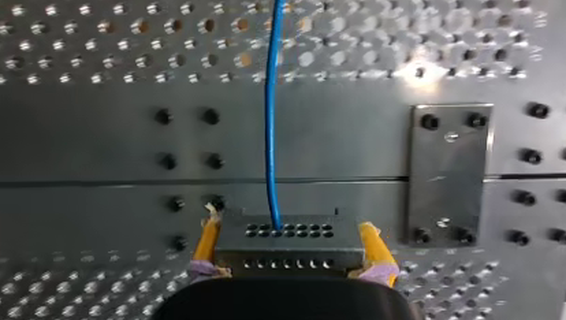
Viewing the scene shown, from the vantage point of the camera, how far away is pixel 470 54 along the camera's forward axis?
0.848ft

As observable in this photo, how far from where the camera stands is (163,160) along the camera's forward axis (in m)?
0.274

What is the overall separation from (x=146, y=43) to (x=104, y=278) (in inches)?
6.65

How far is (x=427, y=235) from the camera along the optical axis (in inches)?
11.22

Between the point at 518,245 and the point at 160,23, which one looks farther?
the point at 518,245

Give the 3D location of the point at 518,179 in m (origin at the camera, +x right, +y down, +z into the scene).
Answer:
(0.160, 0.014, 0.280)

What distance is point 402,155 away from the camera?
0.900 feet

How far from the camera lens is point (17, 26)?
25.0cm

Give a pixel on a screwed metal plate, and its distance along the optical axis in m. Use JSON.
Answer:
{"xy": [449, 171], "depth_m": 0.273}

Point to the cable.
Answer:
(271, 100)

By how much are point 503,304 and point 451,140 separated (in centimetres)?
13.9

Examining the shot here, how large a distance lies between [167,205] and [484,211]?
0.219 meters

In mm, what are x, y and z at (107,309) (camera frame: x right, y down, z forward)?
(-130, 111, 304)

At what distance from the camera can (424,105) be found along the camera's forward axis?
0.264 m

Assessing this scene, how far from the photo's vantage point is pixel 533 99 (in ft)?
0.873

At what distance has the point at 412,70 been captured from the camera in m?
0.260

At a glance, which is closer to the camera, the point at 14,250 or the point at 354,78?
the point at 354,78

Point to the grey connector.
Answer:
(287, 249)
